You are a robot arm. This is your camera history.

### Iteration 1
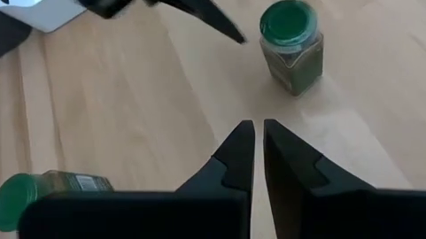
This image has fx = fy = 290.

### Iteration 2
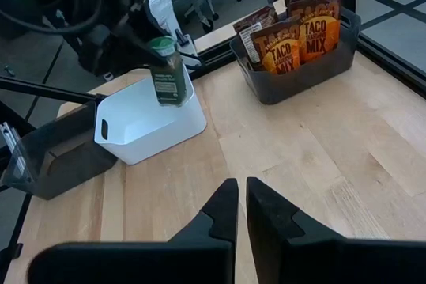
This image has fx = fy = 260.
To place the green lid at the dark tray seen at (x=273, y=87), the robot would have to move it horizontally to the right in the image.
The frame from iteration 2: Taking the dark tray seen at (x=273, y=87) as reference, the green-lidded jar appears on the left side in the photo.
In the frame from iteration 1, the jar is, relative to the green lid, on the left.
